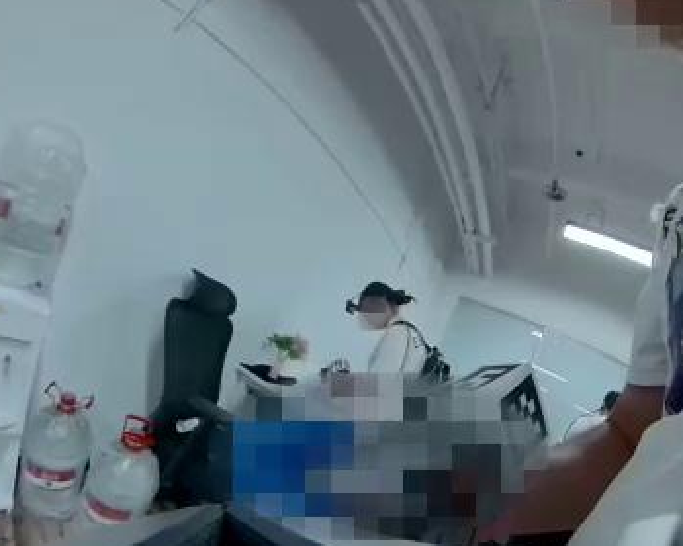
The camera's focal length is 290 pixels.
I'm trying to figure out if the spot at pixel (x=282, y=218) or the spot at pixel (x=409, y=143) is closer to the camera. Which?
the spot at pixel (x=282, y=218)
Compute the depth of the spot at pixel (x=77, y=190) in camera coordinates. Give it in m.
0.70 metres
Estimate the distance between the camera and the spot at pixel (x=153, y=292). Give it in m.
1.13 metres
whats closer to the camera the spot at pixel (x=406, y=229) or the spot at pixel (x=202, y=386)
the spot at pixel (x=202, y=386)
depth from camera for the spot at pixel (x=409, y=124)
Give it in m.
2.75 metres
